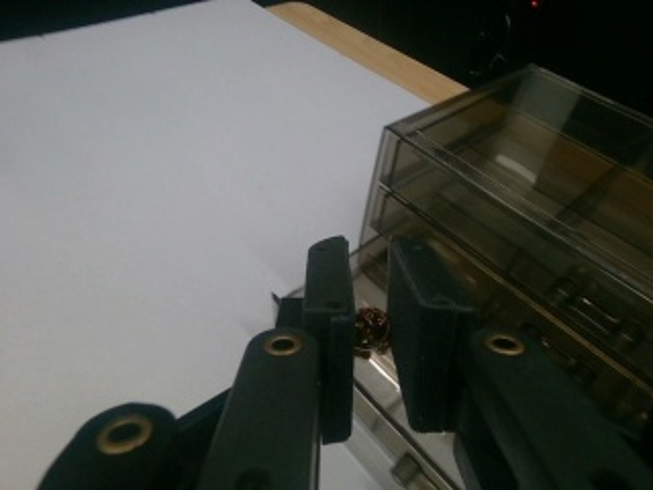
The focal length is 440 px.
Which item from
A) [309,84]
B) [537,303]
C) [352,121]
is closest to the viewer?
[537,303]

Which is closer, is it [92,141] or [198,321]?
[198,321]

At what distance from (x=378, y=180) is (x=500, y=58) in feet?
6.37

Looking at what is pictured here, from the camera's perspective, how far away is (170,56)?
0.46 metres

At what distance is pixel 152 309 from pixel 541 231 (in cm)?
20.1

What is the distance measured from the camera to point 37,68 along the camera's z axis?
0.42 metres

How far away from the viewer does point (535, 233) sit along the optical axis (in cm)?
17.6

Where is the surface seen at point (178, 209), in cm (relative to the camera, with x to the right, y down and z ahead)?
(-10.2, -2.5, 30.4)

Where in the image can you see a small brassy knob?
[372,329]

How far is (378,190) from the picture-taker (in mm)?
234

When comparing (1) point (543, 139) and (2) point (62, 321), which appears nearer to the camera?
(2) point (62, 321)

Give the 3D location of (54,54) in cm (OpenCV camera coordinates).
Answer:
(-27.4, -19.2, 43.8)

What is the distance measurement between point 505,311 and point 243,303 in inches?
5.52

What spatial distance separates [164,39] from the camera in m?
0.48

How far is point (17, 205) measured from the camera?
29.3 centimetres

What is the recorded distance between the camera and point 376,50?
1.793 feet

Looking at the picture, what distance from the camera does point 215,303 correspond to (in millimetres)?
255

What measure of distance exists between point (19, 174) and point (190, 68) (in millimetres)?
199
